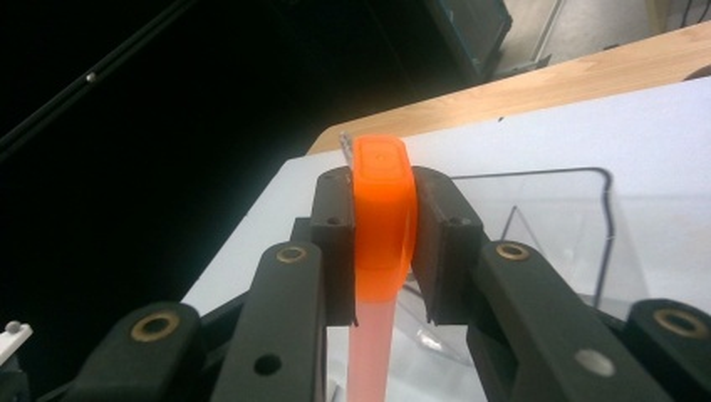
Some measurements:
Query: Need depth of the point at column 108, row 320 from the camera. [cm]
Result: Close to 104 cm.
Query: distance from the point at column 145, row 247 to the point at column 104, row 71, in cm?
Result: roughly 52 cm
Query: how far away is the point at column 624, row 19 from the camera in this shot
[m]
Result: About 1.41 m from the camera.
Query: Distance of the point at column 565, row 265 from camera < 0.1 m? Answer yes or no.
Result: no
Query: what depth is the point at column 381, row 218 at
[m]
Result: Maybe 0.09 m.
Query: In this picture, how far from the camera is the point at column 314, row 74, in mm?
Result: Maybe 1440 mm.
